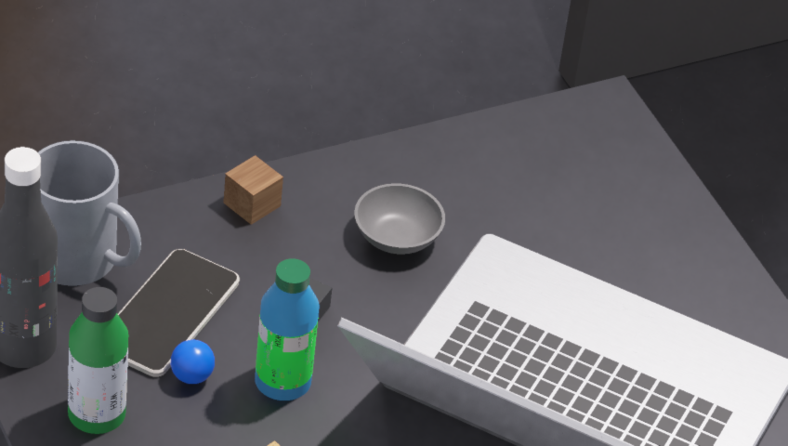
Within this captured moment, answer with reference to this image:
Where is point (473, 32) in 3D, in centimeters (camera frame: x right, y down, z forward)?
(11.3, -26.9, 402.6)

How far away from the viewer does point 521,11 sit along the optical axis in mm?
4069

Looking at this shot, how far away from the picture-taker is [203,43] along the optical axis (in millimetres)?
3959

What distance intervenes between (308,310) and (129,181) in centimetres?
128.9

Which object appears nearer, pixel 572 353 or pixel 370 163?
pixel 572 353

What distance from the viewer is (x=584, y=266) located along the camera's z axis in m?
2.72

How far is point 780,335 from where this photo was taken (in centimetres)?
267.7

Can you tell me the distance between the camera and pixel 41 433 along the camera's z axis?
2510 mm

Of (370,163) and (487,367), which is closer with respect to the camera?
(487,367)

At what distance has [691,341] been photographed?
104.14 inches

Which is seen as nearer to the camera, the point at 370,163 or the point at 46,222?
the point at 46,222

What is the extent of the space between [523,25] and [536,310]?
144.0 cm

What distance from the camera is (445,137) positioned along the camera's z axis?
2832 millimetres

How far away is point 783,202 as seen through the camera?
3.83 meters

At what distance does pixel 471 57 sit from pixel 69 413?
5.156ft

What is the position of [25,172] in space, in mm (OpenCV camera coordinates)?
(-313, -43, 2413)

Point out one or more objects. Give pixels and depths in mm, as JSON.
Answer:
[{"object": "mug", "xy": [85, 211], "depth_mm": 2577}]

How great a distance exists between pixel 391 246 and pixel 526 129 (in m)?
0.25
